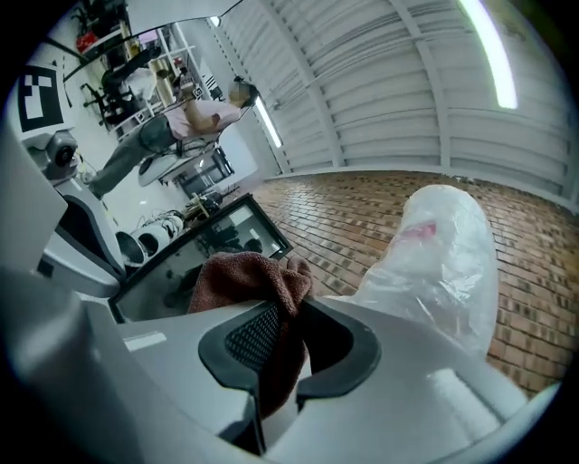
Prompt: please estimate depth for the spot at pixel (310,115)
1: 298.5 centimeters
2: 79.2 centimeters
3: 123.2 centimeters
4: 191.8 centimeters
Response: 4: 191.8 centimeters

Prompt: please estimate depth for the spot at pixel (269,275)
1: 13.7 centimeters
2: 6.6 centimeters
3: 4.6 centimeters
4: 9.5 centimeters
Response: 4: 9.5 centimeters

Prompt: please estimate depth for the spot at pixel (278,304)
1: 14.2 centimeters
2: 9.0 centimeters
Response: 2: 9.0 centimeters

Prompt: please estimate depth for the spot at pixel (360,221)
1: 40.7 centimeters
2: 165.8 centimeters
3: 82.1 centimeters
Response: 3: 82.1 centimeters

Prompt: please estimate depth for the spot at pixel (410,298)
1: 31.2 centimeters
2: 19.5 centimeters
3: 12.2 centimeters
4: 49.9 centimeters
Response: 3: 12.2 centimeters

